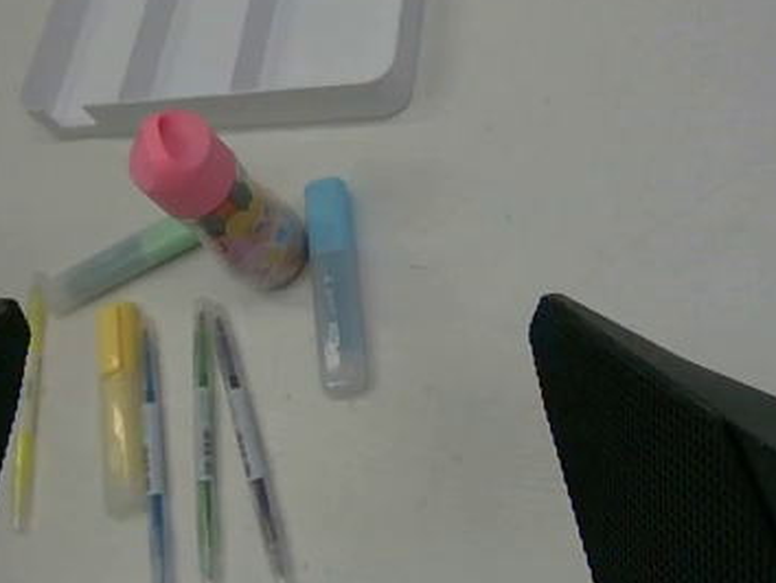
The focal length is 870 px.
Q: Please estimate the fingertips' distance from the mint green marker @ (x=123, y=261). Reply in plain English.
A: Distance from the claw tips to the mint green marker @ (x=123, y=261) is estimated at 373 millimeters.
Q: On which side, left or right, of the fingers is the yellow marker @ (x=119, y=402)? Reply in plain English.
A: The yellow marker @ (x=119, y=402) is positioned to the gripper's left.
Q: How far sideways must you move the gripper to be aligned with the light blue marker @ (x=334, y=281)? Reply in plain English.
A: The left-right offset of the light blue marker @ (x=334, y=281) with respect to the end effector is 26 millimeters right.
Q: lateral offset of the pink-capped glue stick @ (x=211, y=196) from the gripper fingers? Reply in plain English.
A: The left/right displacement of the pink-capped glue stick @ (x=211, y=196) relative to the tool tip is 33 millimeters left.
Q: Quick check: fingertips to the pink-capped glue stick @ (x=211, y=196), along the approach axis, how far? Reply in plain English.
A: In the gripper's forward direction, the gap from the tips to the pink-capped glue stick @ (x=211, y=196) measures 167 millimeters.
